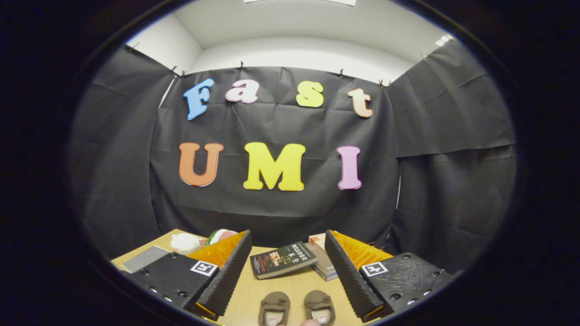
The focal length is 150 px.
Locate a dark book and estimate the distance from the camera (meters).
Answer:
(282,259), 0.495 meters

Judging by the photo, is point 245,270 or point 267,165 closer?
point 245,270

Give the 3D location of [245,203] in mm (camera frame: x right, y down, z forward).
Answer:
(-261, 266, 823)

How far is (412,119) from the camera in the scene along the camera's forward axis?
762 mm

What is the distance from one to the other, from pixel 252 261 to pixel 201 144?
2.707ft

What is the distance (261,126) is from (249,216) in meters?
0.619

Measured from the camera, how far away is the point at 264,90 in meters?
0.943

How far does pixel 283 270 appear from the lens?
420 millimetres

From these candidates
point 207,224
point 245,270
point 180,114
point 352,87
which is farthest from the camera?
point 352,87

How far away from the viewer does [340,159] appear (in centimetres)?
91.7

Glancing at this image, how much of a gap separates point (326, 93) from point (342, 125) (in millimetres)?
315

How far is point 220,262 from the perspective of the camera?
0.075 m

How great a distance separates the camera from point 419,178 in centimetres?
69.9

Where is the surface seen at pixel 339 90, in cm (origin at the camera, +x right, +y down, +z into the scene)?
(37.8, -64.2, 100.1)

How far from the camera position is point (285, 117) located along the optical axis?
92.1 centimetres

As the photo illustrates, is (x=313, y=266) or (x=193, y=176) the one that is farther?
(x=193, y=176)

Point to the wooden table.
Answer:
(253, 293)

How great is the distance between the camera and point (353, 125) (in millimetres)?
965

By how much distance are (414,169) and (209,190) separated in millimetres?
1330
